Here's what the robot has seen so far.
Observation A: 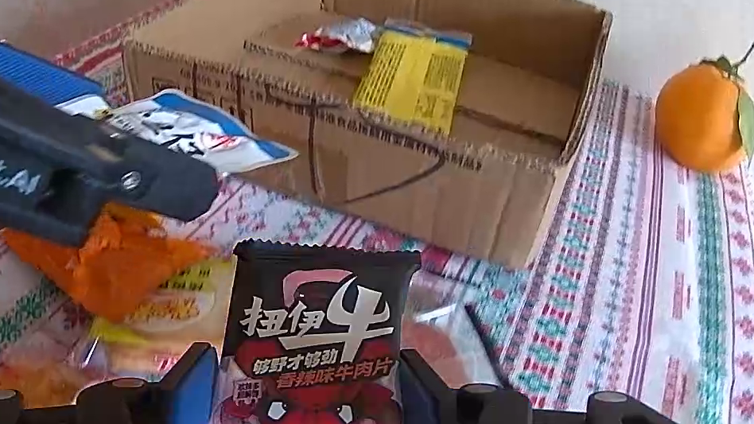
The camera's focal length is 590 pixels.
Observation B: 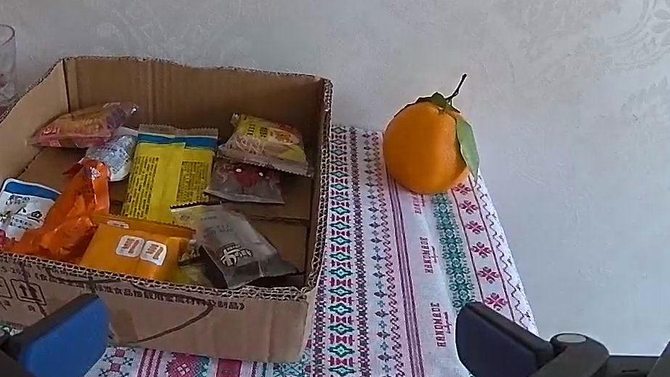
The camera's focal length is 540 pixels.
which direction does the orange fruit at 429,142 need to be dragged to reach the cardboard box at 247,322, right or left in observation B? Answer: Left
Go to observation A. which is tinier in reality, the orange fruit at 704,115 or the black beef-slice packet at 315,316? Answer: The black beef-slice packet
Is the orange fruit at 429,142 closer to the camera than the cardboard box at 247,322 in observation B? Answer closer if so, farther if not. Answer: Farther
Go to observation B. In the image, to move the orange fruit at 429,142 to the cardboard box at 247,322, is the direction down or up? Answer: Down
